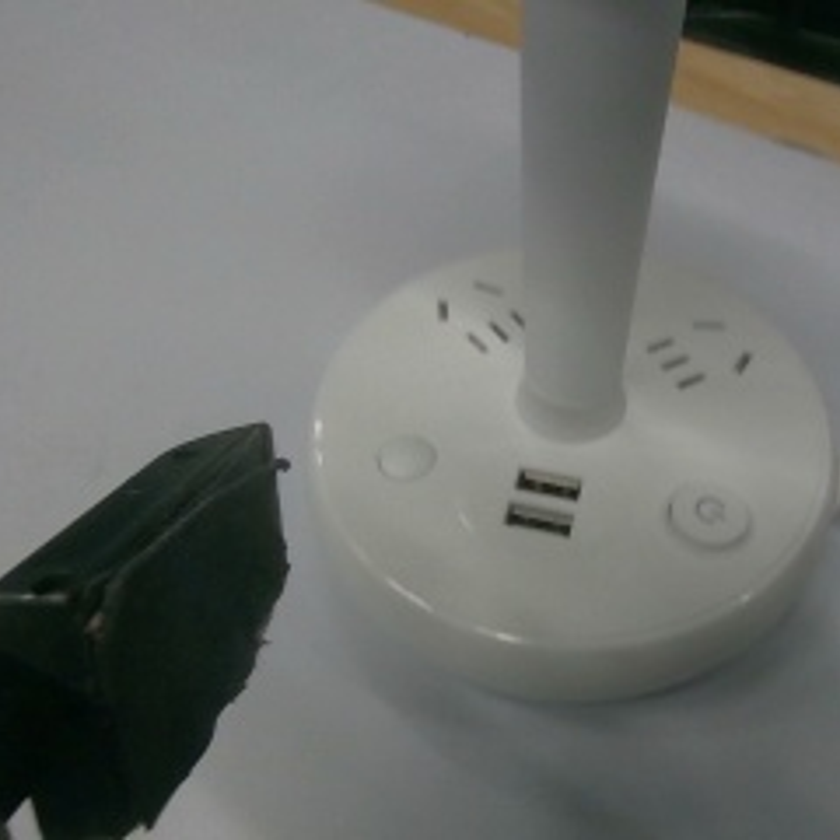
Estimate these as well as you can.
the round button at (705, 509) how wide
1.6 centimeters
What is the depth value of the round button at (705, 509)?
1: 9.4 centimeters
2: 15.2 centimeters
2
